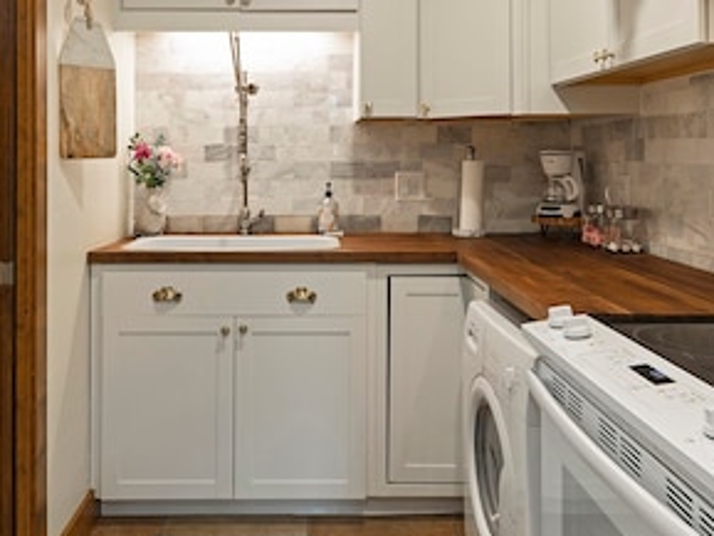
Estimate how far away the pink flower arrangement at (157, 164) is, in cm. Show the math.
Opposite edges: (157, 134), (157, 189)
True size ≈ 22.4 cm
Size in the image = 189 - 134 = 55 px
Focal length ≈ 730 px
Distance = focal length * true size / size in the image = 730 * 22.4 / 55 = 297.3 cm
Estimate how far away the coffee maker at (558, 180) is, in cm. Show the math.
Opposite edges: (561, 150), (561, 218)
True size ≈ 27.5 cm
Size in the image = 218 - 150 = 68 px
Distance = focal length * true size / size in the image = 730 * 27.5 / 68 = 295.2 cm
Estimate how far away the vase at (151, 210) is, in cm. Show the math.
Opposite edges: (144, 185), (144, 236)
True size ≈ 21.2 cm
Size in the image = 236 - 185 = 51 px
Distance = focal length * true size / size in the image = 730 * 21.2 / 51 = 303.5 cm
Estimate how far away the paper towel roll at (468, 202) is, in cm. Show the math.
Opposite edges: (473, 158), (468, 237)
True size ≈ 32.4 cm
Size in the image = sqrt((473 - 468)^2 + (237 - 158)^2) = 79 px
Distance = focal length * true size / size in the image = 730 * 32.4 / 79 = 299.4 cm
